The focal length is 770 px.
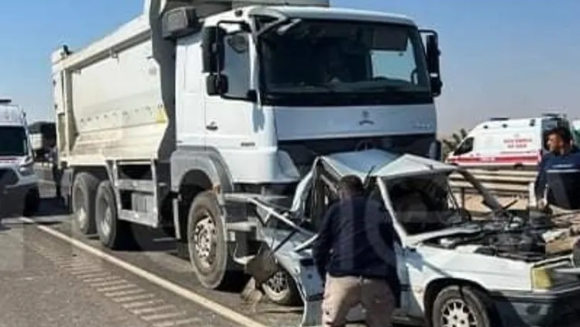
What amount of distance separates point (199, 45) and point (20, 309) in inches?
139

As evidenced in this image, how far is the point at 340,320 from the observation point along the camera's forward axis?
5326mm

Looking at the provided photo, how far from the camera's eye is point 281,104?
308 inches

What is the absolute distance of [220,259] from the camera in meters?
8.55

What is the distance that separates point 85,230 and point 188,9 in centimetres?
606

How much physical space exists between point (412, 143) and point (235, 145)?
77.2 inches

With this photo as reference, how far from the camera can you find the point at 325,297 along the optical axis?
5.48 meters

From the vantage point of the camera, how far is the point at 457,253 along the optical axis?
5.87 m

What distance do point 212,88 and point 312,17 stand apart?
1.30m

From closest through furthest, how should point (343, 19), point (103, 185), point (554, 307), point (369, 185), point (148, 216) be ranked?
point (554, 307), point (369, 185), point (343, 19), point (148, 216), point (103, 185)

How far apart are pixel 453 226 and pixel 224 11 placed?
433 centimetres

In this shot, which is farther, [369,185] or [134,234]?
[134,234]

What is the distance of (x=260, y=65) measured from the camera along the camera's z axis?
7875mm

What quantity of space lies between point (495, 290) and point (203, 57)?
4058mm

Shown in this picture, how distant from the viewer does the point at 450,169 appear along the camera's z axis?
23.7 feet

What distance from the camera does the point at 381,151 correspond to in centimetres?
795

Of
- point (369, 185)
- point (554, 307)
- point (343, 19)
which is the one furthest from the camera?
point (343, 19)

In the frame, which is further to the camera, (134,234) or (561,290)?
(134,234)

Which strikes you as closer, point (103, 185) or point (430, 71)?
point (430, 71)

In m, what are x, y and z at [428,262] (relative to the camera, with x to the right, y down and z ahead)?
(1.09, 0.78, 6.06)

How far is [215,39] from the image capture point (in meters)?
8.11

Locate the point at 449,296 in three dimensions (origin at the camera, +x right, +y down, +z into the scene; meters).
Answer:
(1.23, 1.03, 5.93)

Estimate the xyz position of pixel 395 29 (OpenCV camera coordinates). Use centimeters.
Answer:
(118, -149, 869)
